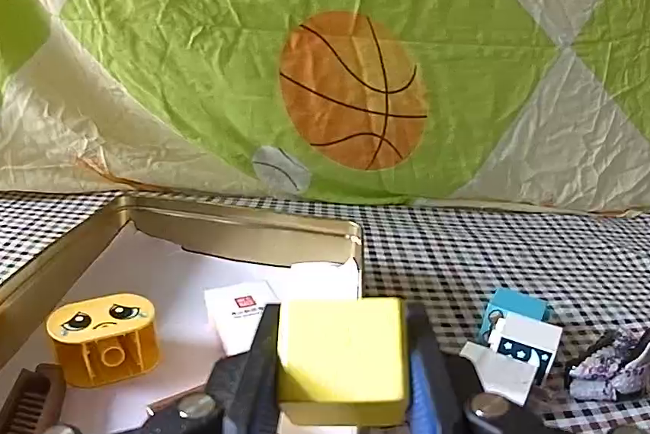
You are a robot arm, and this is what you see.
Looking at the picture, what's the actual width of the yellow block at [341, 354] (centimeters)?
About 2.7 cm across.

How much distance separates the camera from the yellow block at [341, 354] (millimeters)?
Maybe 96 mm.

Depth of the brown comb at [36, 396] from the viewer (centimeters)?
17.2 cm.

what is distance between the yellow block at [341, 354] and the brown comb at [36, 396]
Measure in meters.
They're about 0.174 m apart.

